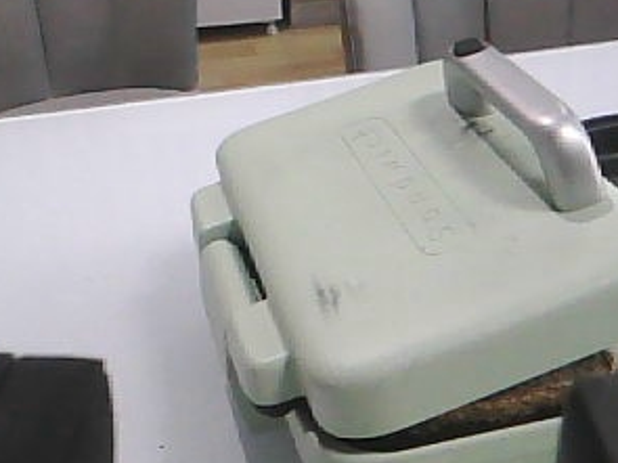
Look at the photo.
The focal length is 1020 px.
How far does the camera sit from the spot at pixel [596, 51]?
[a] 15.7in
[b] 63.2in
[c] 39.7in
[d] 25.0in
c
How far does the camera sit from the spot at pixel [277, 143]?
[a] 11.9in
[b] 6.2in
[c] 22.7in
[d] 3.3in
c
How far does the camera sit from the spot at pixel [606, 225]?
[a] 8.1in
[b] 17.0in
b
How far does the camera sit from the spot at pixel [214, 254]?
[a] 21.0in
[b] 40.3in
a
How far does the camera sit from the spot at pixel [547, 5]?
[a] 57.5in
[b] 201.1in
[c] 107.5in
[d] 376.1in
a
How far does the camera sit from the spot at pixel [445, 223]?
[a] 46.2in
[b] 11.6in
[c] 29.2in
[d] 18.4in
d
